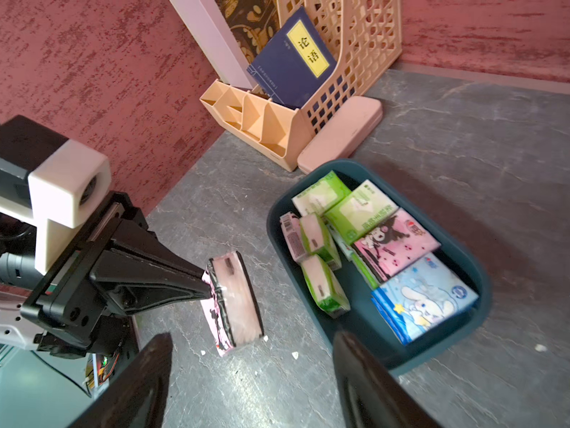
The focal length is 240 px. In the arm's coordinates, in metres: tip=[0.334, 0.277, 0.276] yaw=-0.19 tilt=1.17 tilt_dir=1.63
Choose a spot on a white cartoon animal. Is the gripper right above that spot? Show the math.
White cartoon animal: pixel (426, 312)
Spot straight below the gripper: (360, 385)
Gap right in the picture ≈ 0.082 m
Gap up in the picture ≈ 0.050 m
Picture right, in the arm's axes = (cos(yaw), sin(yaw)) = (cos(-0.19), sin(-0.19)) = (0.982, -0.189)
Picture up, in the arm's axes = (-sin(yaw), cos(yaw)) = (0.189, 0.982)
Move = gap right × picture right + gap up × picture up = 0.082 × (0.982, -0.189) + 0.050 × (0.189, 0.982) = (0.090, 0.034) m
New position = tip + move = (0.334, 0.277) + (0.090, 0.034) = (0.424, 0.311) m
Length of the move = √(0.090² + 0.034²) = 0.096 m
Lined up (within 0.02 m)? 0.096 ≥ 0.02, so no
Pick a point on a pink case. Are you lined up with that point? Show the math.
Pink case: pixel (338, 139)
Spot straight below the gripper: (360, 385)
Gap right in the picture ≈ 0.052 m (measured parallel to the ground, though from here the point appears left of the landing spot)
Gap up in the picture ≈ 0.330 m
Picture right, in the arm's axes = (cos(yaw), sin(yaw)) = (cos(-0.19), sin(-0.19)) = (0.982, -0.189)
Picture up, in the arm's axes = (-sin(yaw), cos(yaw)) = (0.189, 0.982)
Move = gap right × picture right + gap up × picture up = 0.052 × (0.982, -0.189) + 0.330 × (0.189, 0.982) = (0.113, 0.314) m
New position = tip + move = (0.334, 0.277) + (0.113, 0.314) = (0.447, 0.591) m
Length of the move = √(0.113² + 0.314²) = 0.334 m
Lined up (within 0.02 m)? 0.334 ≥ 0.02, so no
